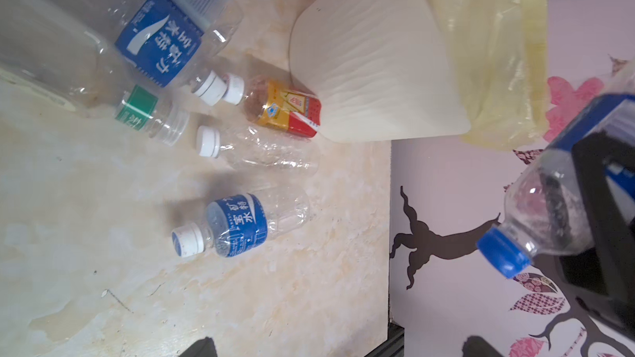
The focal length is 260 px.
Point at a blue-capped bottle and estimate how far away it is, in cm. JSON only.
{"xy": [245, 220], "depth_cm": 29.3}
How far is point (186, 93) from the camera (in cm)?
30.1
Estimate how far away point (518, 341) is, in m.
0.527
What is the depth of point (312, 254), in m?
0.454
